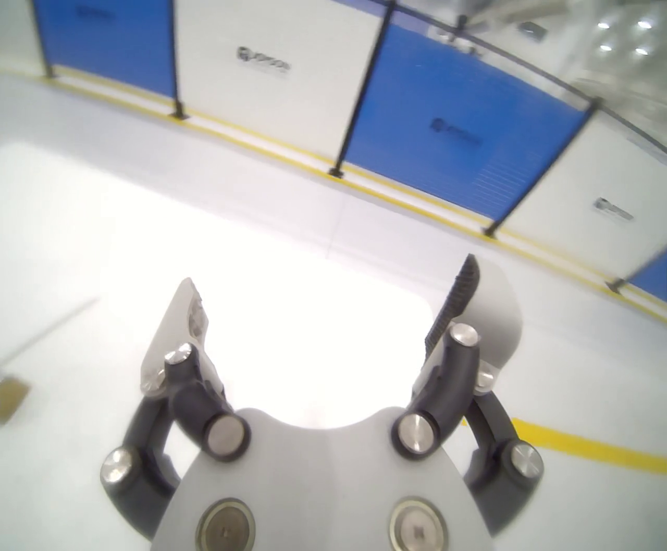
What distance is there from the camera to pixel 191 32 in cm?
167.6

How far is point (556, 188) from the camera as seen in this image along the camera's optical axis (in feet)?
5.88

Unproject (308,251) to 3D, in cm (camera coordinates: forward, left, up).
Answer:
(137.8, 10.1, 7.5)

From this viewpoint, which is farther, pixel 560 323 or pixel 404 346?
pixel 560 323

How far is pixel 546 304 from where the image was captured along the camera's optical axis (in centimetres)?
164.0

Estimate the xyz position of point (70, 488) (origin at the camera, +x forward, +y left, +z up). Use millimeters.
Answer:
(200, 237, -207)

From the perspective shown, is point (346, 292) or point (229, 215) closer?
point (346, 292)

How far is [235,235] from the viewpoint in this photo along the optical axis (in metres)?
0.48

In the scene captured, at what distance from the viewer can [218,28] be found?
5.341 ft

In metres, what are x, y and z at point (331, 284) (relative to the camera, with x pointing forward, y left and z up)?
(0.462, -0.008, -0.036)

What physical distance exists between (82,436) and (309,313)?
0.973 ft

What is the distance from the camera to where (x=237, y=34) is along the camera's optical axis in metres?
1.63

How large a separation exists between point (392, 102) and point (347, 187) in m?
0.65

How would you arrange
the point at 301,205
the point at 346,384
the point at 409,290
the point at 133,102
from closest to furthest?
the point at 346,384
the point at 409,290
the point at 301,205
the point at 133,102

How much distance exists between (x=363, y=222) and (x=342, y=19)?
125.8 centimetres

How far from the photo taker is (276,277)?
0.44 metres

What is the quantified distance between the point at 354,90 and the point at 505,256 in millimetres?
1661

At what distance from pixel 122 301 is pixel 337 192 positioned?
5.476 ft

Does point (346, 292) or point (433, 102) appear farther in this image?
point (433, 102)

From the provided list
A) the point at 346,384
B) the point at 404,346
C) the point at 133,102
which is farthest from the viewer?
the point at 133,102

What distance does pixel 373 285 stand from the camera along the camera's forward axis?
0.49m

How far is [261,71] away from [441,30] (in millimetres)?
1219

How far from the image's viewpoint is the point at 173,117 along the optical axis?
6.581ft
